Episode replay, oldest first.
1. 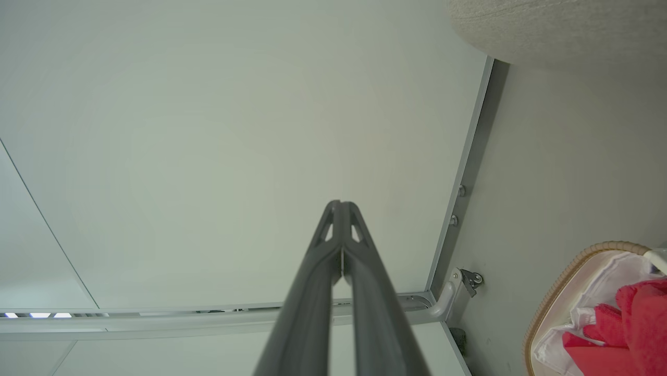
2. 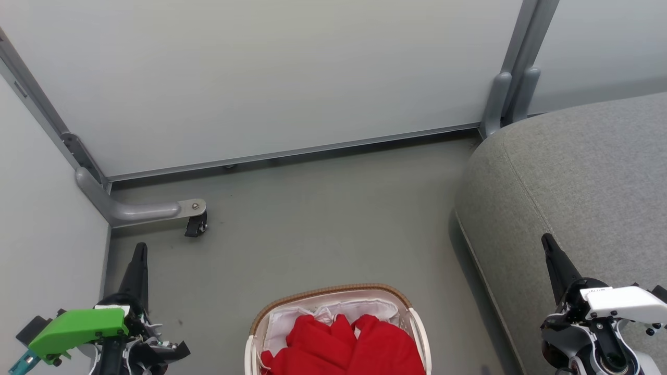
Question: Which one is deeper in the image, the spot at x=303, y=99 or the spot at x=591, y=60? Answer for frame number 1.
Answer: Looks like the spot at x=303, y=99.

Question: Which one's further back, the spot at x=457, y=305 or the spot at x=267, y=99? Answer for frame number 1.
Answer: The spot at x=457, y=305 sits farther back.

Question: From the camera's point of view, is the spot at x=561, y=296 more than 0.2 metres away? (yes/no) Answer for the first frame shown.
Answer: Yes

